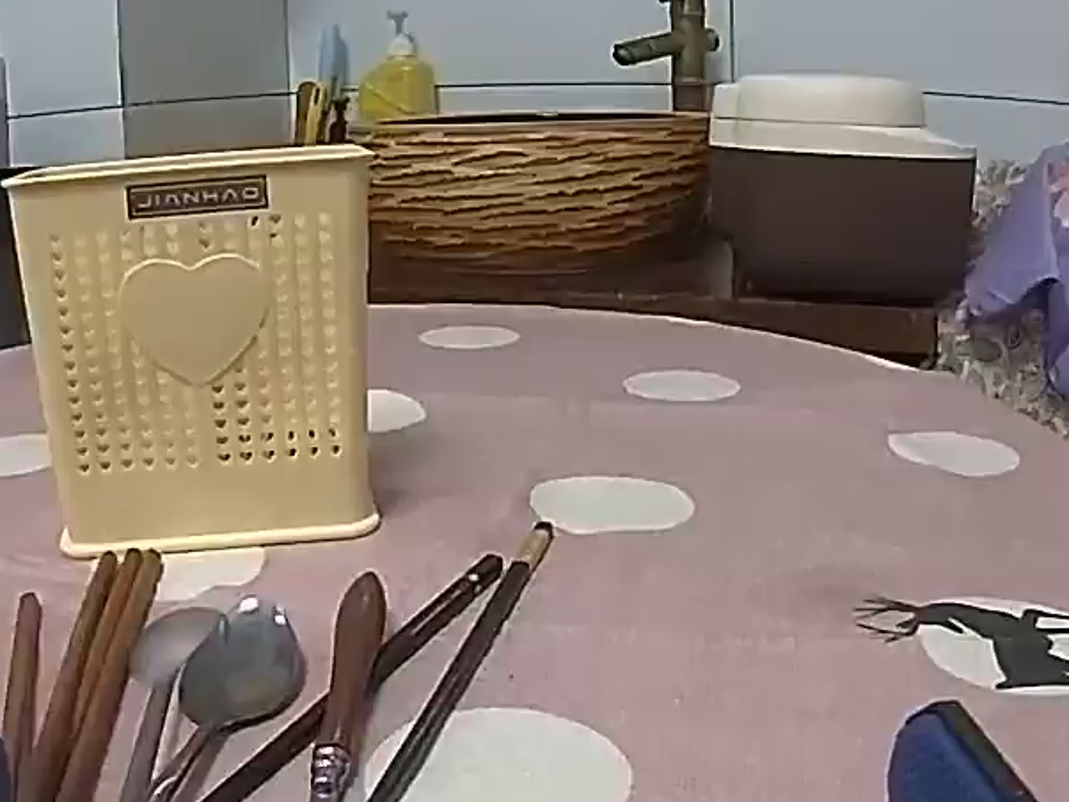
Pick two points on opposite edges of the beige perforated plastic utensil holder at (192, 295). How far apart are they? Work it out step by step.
Physical size ≈ 12.8 cm
Edges: (37, 362), (363, 340)
Apparent size = √((363 − 37)² + (362 − 340)²) = 327 px
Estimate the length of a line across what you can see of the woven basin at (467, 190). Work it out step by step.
Physical size ≈ 13.9 cm
Edges: (536, 115), (537, 268)
Apparent size = √((537 − 536)² + (268 − 115)²) = 153 px
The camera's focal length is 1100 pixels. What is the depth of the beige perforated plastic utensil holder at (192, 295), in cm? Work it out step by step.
Depth = focal length × physical size / apparent size = 1100 × 12.8 / 327 = 43.1 cm
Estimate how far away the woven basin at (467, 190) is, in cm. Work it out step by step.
Depth = focal length × physical size / apparent size = 1100 × 13.9 / 153 = 99.9 cm
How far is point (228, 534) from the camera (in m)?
0.44
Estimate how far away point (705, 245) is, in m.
1.13
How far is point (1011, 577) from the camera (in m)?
0.37
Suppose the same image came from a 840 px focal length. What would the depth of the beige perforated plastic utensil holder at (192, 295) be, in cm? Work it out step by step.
Depth = focal length × physical size / apparent size = 840 × 12.8 / 327 = 32.9 cm
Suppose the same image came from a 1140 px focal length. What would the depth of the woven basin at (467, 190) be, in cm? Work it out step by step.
Depth = focal length × physical size / apparent size = 1140 × 13.9 / 153 = 103.6 cm
